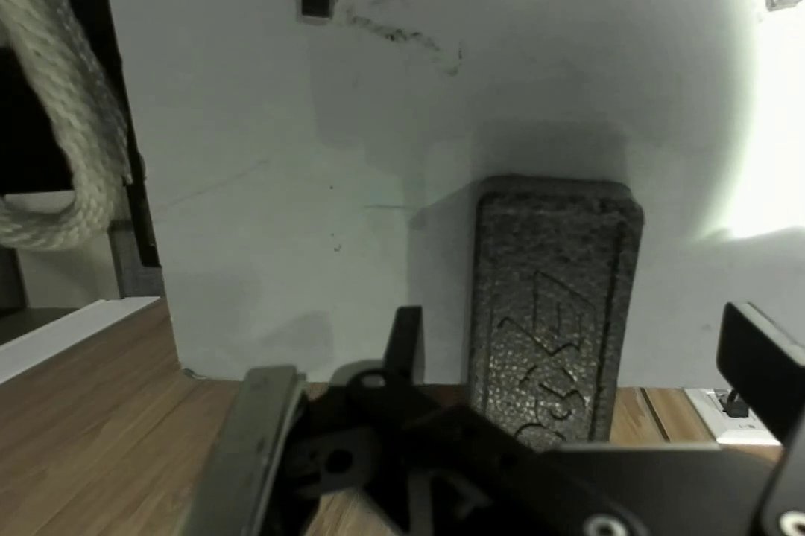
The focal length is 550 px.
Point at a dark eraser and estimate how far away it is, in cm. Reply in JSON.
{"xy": [556, 313], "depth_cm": 18.5}
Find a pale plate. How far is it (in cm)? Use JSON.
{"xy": [282, 245], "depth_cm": 20.3}
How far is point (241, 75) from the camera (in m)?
0.186
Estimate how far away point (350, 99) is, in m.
0.186
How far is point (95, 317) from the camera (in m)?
0.986
